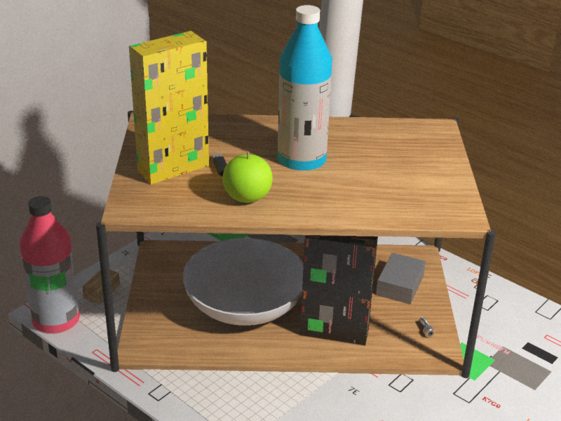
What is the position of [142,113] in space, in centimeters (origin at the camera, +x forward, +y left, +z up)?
(120.8, 17.6, 12.4)

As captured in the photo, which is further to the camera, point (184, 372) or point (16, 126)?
point (16, 126)

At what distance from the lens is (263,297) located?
1431 millimetres

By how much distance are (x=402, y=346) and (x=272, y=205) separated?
302 millimetres

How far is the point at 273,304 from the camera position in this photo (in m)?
1.42

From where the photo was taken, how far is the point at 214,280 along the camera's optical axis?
1451 millimetres

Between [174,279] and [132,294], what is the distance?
2.80 inches

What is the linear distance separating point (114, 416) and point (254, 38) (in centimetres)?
257.0

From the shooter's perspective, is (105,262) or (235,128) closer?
(105,262)

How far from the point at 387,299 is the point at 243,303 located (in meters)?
0.22

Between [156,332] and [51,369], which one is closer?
[156,332]

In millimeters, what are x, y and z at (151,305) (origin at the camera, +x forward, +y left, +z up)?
(1417, 193, -142)

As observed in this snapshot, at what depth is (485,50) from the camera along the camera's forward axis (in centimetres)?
439.9

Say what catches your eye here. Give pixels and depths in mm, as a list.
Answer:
- box [170, 105]: 1212 mm
- bowl [244, 281]: 1462 mm

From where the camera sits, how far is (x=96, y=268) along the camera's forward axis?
150.4 cm

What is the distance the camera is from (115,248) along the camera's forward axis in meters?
2.03

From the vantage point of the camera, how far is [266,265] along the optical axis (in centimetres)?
146.9

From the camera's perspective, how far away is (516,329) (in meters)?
1.41
